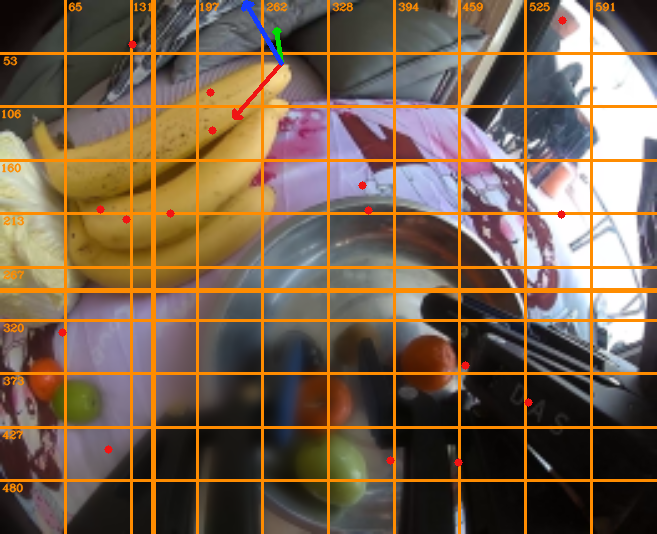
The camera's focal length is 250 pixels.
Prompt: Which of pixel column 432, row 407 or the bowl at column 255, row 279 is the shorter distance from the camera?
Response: pixel column 432, row 407

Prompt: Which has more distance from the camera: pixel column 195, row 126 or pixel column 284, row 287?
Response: pixel column 284, row 287

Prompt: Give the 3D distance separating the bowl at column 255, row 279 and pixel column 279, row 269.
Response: about 0.8 inches

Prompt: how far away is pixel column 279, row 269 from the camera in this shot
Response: about 6.2 inches

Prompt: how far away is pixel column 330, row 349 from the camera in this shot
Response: about 6.5 inches

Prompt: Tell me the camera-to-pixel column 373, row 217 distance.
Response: about 7.0 inches

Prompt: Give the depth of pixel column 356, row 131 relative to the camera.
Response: about 10.0 inches

